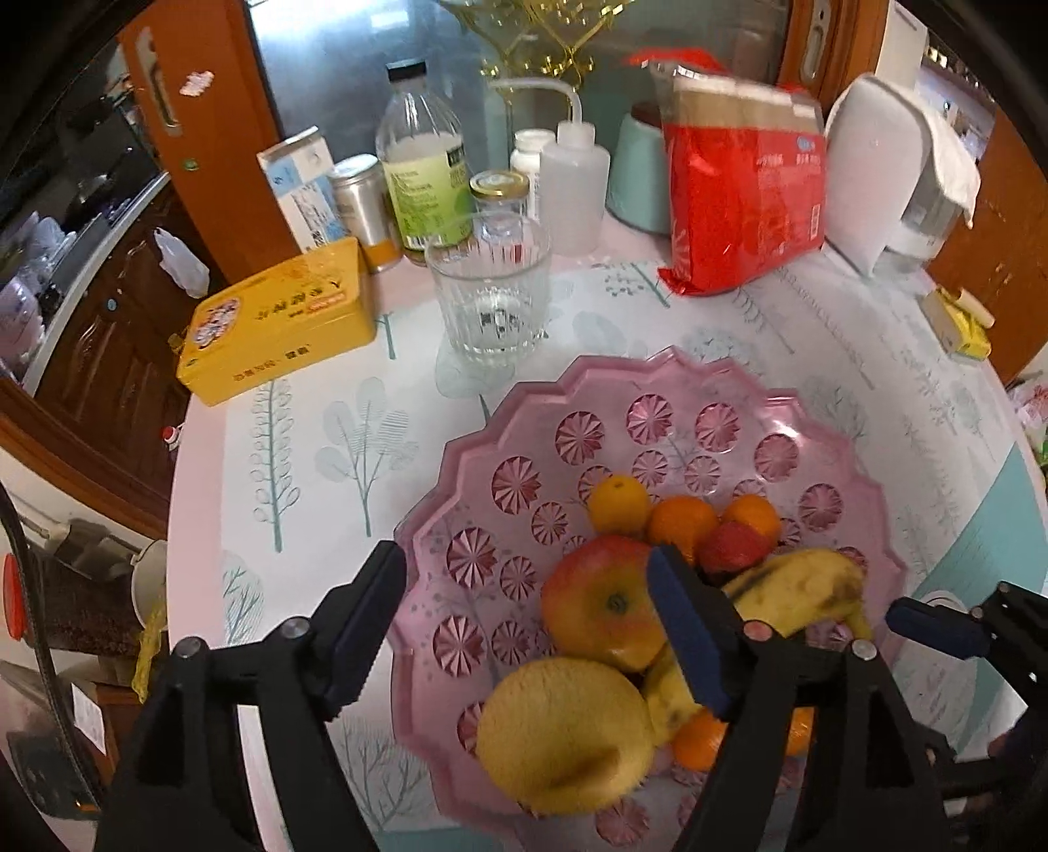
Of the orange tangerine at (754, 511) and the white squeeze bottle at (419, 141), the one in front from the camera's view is the orange tangerine.
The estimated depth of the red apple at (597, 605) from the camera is 15.9 cm.
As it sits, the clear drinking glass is 8.0 cm tall.
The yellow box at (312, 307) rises 4.9 cm from the table.
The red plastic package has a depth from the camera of 22.7 cm.
